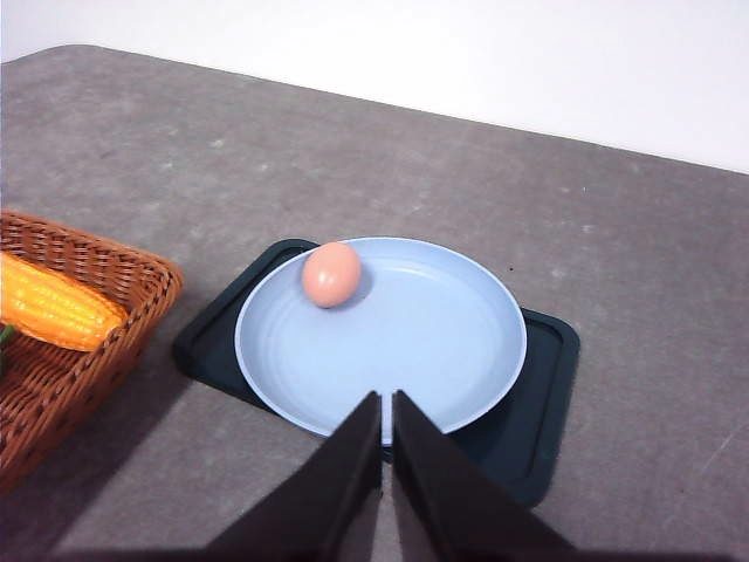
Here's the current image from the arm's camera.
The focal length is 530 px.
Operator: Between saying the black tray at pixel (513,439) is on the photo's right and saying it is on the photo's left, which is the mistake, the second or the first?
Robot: the second
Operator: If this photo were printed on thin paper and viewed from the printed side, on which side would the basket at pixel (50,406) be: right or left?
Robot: left
